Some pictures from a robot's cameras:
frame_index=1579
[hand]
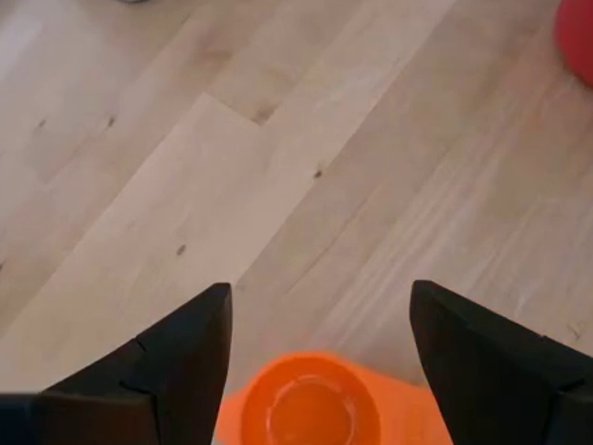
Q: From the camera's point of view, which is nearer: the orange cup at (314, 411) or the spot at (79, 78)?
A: orange cup at (314, 411)
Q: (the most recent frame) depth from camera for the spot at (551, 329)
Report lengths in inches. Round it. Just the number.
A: 8
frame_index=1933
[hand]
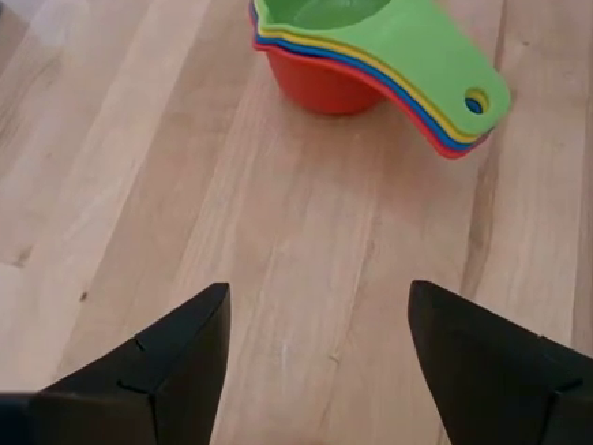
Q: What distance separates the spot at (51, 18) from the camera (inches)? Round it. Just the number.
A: 13
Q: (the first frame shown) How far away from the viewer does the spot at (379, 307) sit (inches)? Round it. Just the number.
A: 8
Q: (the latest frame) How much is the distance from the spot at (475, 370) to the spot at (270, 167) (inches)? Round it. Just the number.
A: 7
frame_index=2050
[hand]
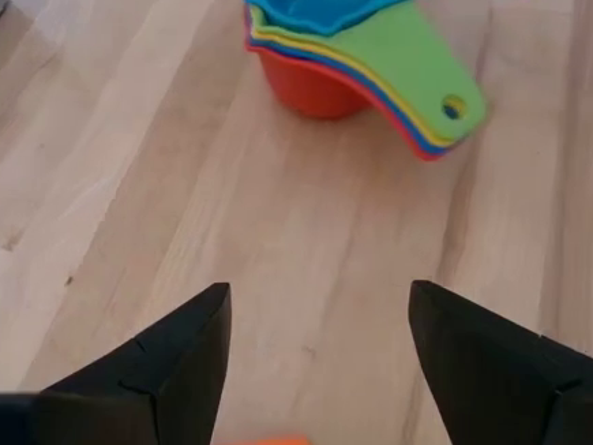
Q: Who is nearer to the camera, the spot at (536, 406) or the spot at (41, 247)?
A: spot at (536, 406)
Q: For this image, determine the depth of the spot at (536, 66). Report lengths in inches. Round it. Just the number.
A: 10
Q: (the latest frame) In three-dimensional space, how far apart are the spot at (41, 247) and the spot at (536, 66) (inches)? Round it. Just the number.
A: 12
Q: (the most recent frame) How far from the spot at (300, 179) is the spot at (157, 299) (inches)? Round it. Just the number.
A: 4
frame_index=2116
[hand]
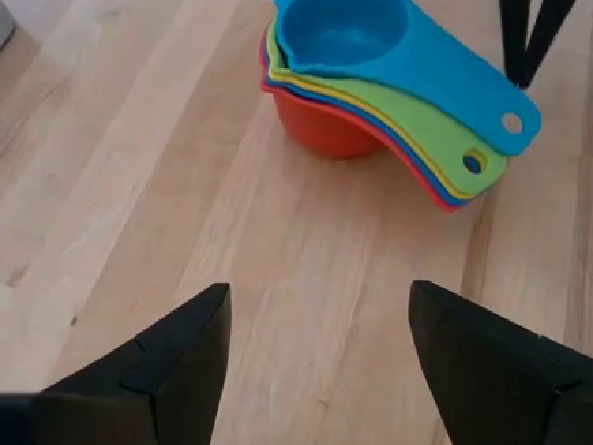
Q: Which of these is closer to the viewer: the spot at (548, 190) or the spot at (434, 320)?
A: spot at (434, 320)
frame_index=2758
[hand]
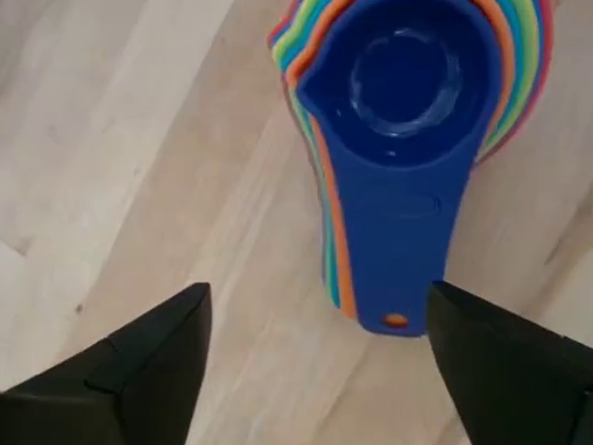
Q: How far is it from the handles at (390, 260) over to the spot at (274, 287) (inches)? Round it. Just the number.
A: 3
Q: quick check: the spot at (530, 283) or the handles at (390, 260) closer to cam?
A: handles at (390, 260)
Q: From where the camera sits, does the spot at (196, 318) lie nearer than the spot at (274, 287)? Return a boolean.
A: True
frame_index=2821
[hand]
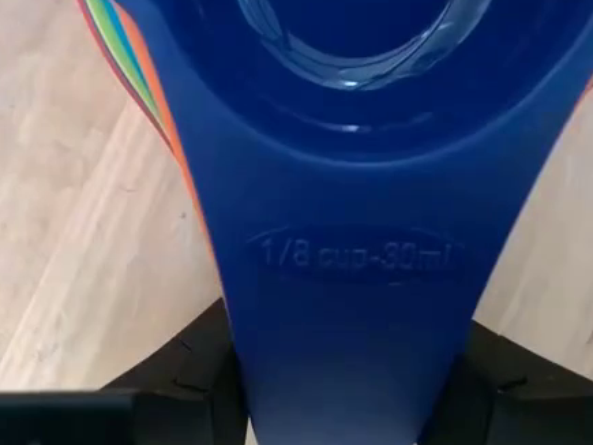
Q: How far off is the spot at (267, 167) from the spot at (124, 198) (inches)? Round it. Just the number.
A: 3
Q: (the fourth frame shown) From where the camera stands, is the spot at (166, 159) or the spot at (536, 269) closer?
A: spot at (536, 269)
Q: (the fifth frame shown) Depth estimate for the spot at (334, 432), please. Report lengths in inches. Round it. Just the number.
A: 8
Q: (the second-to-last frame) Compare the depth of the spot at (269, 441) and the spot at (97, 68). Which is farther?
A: spot at (97, 68)
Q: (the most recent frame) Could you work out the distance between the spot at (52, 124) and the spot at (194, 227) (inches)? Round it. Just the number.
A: 2
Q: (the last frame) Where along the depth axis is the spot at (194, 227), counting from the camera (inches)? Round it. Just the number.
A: 5
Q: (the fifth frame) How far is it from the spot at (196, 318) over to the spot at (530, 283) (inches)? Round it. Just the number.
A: 6
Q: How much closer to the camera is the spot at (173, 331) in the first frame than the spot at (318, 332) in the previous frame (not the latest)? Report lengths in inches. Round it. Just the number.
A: 5
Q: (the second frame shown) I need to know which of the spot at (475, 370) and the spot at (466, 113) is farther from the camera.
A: spot at (466, 113)
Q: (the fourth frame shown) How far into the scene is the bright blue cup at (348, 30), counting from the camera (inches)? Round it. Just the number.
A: 9
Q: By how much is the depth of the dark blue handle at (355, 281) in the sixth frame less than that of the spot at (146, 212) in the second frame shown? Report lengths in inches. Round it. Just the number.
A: 7
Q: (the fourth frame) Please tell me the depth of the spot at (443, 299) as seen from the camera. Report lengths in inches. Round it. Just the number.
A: 4
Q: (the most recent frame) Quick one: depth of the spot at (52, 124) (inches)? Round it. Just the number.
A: 5
